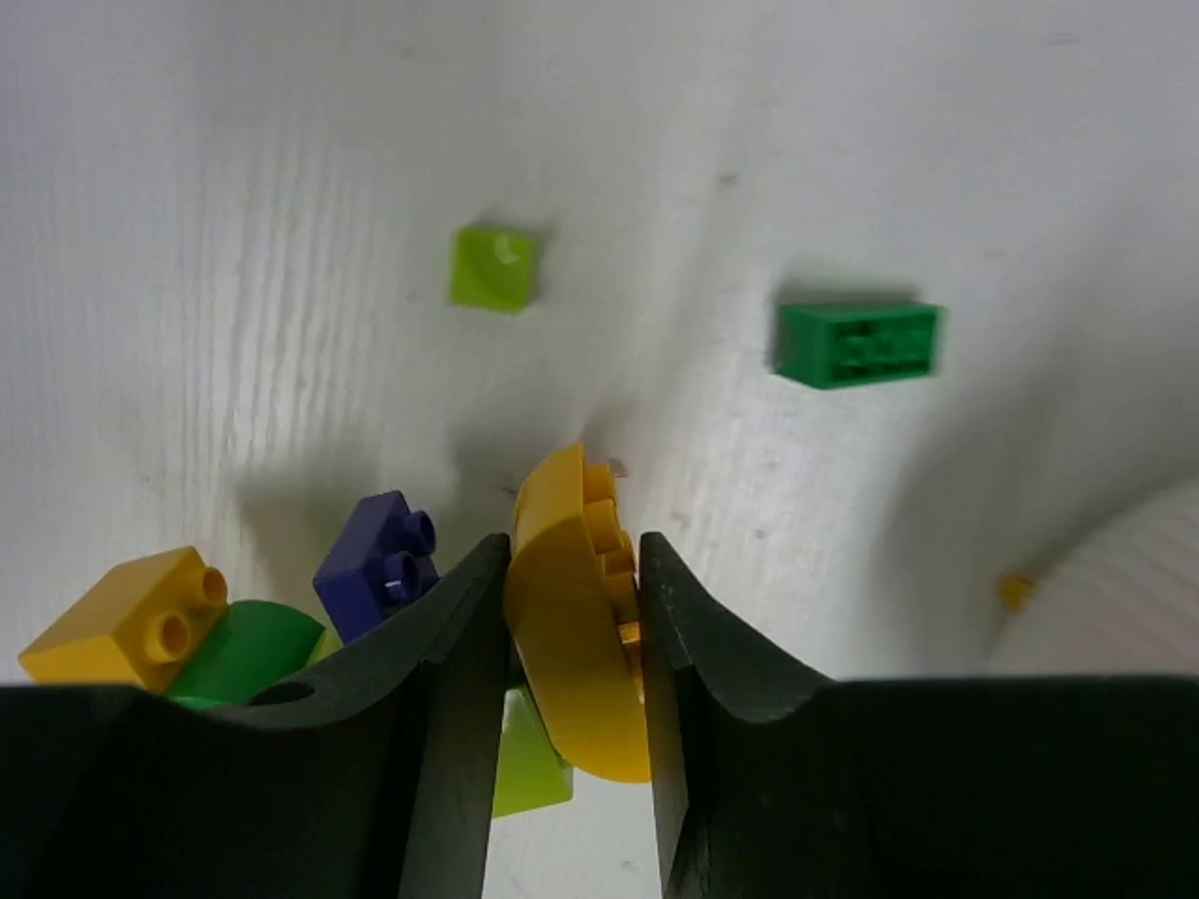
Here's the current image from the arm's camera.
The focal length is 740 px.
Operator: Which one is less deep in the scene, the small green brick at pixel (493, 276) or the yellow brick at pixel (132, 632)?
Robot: the yellow brick
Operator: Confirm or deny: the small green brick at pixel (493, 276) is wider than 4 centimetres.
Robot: no
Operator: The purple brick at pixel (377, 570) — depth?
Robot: 13.2 centimetres
